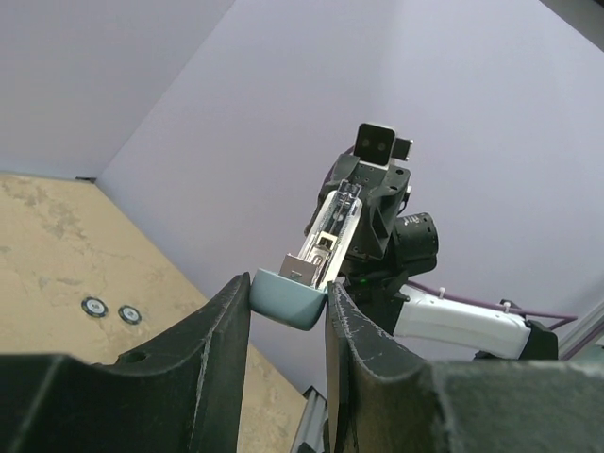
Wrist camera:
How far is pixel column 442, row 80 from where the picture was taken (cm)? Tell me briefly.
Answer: That's 77.5 cm.
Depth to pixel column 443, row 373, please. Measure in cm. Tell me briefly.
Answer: Close to 3.5 cm.
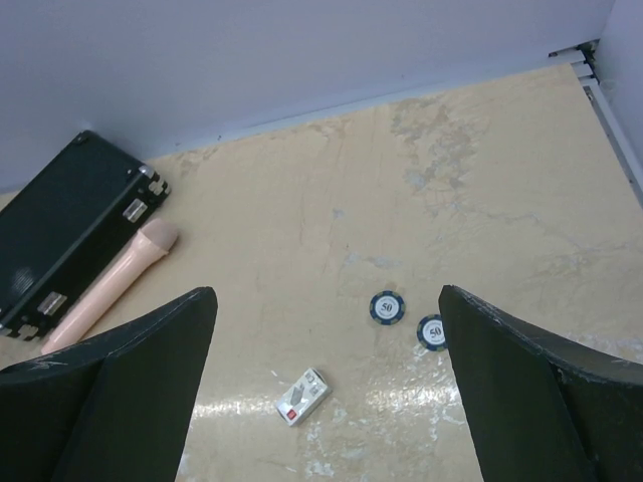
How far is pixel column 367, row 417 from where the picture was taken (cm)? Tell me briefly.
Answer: That's 40.2 cm.
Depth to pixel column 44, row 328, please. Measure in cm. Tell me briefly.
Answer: Close to 55.2 cm.
